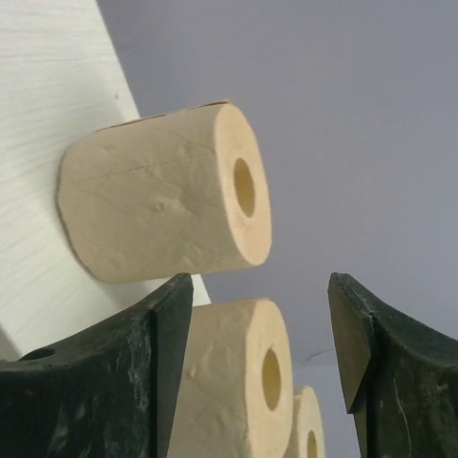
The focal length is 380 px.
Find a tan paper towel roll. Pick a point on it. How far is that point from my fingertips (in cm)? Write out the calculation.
Where the fingertips would meet: at (261, 277), depth ≈ 14.9 cm
Tan paper towel roll: at (163, 195), depth ≈ 20.9 cm
Forward = object depth − fingertip depth = 20.9 − 14.9 = 6.0 cm
Right of the fingertips ≈ -5.7 cm
Down from the fingertips ≈ -3.8 cm
Straight-line distance = √(forward² + right² + down²) = √(6.0² + (-5.7)² + (-3.8)²) = 9.1 cm
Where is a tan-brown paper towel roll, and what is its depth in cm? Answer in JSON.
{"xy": [307, 444], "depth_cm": 31.7}
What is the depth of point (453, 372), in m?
0.048
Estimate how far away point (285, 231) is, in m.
0.479
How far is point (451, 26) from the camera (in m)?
0.331
